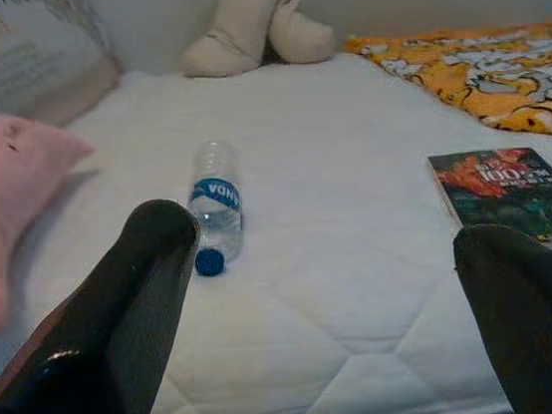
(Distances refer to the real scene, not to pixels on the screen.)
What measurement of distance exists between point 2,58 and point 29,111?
106 millimetres

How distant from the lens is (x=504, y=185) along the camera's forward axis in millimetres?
477

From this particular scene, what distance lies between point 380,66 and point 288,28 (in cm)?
30.7

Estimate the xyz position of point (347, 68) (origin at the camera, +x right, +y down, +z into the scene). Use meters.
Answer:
(0.201, -0.390, 1.138)

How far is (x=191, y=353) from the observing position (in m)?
0.349

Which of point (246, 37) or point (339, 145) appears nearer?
point (339, 145)

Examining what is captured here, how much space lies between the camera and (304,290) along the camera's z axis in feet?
1.259

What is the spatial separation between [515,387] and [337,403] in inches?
11.01

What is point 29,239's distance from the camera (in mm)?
504

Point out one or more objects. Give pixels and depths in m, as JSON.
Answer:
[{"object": "bottle", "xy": [214, 209], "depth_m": 0.454}]

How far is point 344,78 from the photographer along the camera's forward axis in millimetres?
1037

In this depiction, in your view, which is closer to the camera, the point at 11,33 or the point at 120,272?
the point at 120,272

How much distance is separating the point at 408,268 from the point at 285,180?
0.237 metres

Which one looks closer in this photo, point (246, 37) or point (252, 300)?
point (252, 300)

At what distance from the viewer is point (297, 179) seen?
1.881 feet

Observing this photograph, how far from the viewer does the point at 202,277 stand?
40.8cm

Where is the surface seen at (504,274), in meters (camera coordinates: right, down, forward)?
(0.046, 0.014, 0.080)

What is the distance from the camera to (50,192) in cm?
53.8
